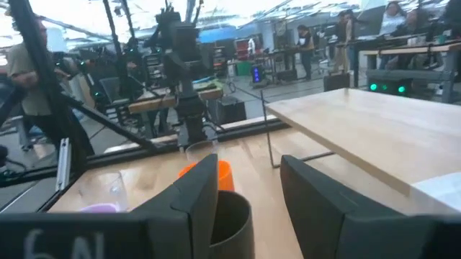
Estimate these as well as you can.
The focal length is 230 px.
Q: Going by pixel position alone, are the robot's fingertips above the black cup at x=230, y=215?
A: Yep.
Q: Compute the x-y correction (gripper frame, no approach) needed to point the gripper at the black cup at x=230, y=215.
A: Left: 11 millimetres; down: 107 millimetres.
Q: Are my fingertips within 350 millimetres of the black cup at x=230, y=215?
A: Yep.
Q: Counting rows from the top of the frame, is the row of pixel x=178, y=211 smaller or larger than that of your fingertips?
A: Larger.
